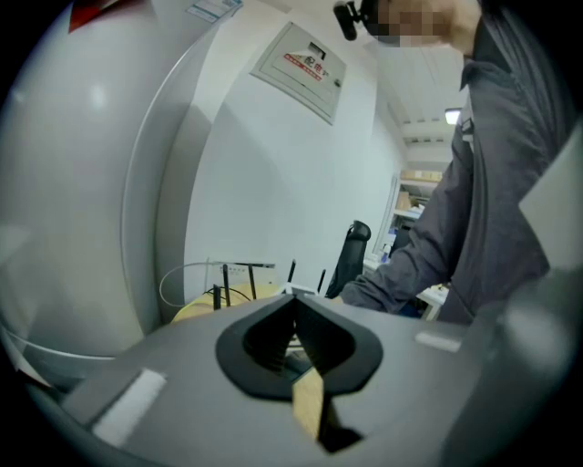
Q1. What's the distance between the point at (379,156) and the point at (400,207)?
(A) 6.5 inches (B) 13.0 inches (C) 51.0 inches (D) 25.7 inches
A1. D

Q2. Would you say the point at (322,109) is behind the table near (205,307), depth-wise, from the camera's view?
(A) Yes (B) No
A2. A

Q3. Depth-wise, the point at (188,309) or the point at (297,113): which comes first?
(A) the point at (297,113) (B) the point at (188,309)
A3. B

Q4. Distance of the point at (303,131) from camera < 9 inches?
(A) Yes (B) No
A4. B

